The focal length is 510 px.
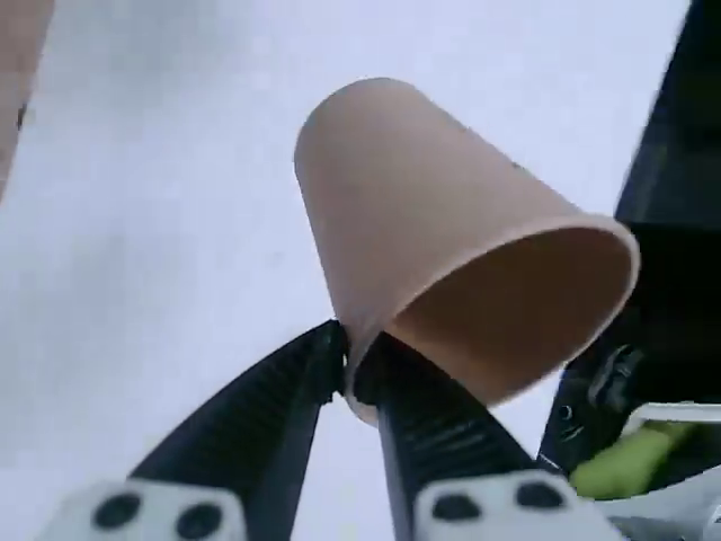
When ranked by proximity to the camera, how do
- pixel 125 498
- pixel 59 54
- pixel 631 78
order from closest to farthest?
pixel 125 498 < pixel 59 54 < pixel 631 78

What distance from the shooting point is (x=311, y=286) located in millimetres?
314

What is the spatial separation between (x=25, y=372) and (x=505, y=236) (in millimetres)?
257

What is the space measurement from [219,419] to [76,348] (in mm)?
206

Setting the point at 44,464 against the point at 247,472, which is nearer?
the point at 247,472

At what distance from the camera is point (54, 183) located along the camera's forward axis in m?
0.243

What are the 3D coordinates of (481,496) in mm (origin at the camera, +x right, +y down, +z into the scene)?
(17, 34, 77)

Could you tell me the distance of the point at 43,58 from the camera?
228 mm

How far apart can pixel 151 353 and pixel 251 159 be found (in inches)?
4.73

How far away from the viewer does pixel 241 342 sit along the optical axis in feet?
0.991

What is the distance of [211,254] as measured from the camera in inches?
11.15

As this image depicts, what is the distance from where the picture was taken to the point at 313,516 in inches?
13.84

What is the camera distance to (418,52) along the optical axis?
0.304 m

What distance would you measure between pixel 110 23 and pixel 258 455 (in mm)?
231

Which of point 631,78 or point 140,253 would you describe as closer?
point 140,253

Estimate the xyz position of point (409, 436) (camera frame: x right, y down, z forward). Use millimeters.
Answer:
(7, 31, 95)

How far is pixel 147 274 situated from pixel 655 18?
1.291 feet

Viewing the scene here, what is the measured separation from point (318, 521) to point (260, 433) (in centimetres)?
29.6

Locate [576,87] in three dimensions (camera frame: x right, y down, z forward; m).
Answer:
(0.146, -0.129, 0.360)

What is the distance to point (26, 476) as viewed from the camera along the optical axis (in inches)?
10.42

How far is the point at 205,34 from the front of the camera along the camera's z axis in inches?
10.00

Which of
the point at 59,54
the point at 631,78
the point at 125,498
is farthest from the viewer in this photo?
the point at 631,78
